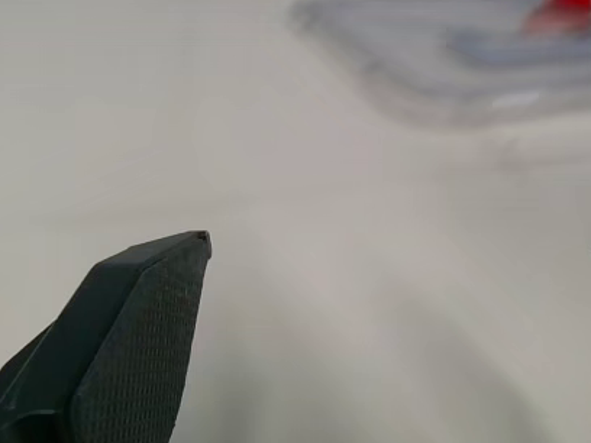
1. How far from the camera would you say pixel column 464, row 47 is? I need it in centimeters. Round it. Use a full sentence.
The camera sees pixel column 464, row 47 at a depth of 39 centimeters.
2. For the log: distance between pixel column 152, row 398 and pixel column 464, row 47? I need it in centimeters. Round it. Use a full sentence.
Measured point to point, pixel column 152, row 398 and pixel column 464, row 47 are 37 centimeters apart.
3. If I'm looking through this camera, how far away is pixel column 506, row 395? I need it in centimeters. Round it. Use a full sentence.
Pixel column 506, row 395 is at a depth of 16 centimeters.
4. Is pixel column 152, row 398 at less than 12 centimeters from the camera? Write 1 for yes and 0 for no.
1
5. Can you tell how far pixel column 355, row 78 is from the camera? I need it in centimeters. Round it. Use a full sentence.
The camera sees pixel column 355, row 78 at a depth of 37 centimeters.
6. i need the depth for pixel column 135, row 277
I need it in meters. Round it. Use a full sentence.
Pixel column 135, row 277 has a depth from the camera of 0.07 meters.
